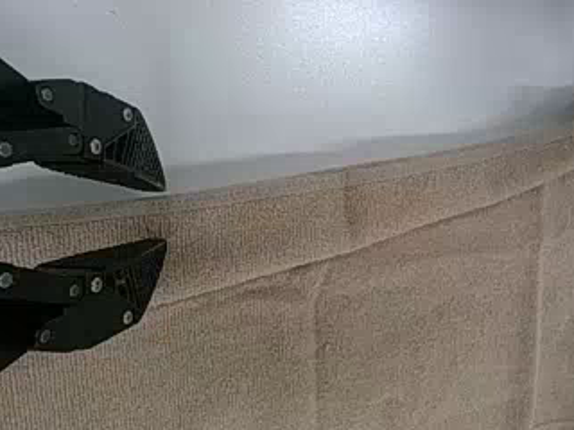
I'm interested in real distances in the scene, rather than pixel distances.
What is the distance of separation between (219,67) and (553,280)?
314 millimetres

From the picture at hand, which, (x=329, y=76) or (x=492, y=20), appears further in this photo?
(x=492, y=20)

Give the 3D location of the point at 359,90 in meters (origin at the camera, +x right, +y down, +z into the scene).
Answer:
(0.046, -0.079, 0.245)

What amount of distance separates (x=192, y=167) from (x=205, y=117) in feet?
0.094

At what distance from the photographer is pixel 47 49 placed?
190 millimetres

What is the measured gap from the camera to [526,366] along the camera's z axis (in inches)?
12.61

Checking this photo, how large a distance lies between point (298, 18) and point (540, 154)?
20.3 cm

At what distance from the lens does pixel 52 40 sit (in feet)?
0.623

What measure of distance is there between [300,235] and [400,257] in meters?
0.082

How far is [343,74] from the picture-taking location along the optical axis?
0.790 feet

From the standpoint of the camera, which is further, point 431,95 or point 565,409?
point 565,409

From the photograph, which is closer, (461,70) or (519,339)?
(461,70)

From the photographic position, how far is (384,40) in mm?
248

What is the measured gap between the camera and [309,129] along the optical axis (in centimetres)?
23.7

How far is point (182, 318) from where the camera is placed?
0.732 feet

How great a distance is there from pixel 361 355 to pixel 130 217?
17.4 cm

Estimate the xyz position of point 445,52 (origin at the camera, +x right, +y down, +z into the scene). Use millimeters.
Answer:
(110, -112, 264)

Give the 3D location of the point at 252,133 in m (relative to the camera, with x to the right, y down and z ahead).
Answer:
(-0.020, -0.047, 0.226)

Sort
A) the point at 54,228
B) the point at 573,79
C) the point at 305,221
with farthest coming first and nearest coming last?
the point at 573,79 > the point at 305,221 > the point at 54,228

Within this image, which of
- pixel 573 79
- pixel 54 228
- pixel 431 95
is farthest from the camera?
pixel 573 79

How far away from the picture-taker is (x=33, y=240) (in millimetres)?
192

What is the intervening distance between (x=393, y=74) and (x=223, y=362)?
212 mm

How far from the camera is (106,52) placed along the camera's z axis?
19.8cm
